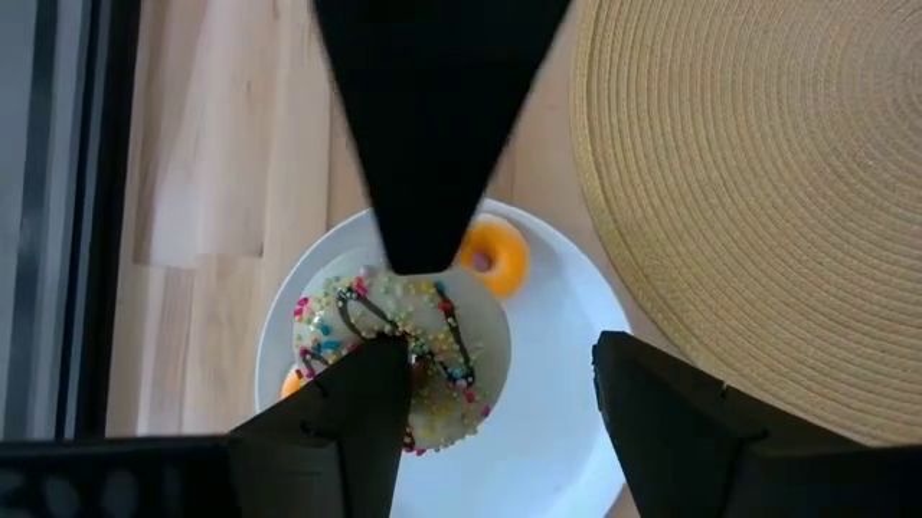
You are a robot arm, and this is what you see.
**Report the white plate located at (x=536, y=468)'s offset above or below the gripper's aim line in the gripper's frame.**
down: 12.6 centimetres

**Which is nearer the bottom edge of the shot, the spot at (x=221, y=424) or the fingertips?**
the spot at (x=221, y=424)

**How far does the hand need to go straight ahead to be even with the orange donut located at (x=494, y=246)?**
11.9 centimetres

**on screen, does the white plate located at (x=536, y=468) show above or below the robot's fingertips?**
below

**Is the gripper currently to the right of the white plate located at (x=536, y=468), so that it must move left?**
no

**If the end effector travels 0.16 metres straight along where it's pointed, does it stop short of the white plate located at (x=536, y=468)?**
no

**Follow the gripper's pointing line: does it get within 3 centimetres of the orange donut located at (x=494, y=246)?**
yes

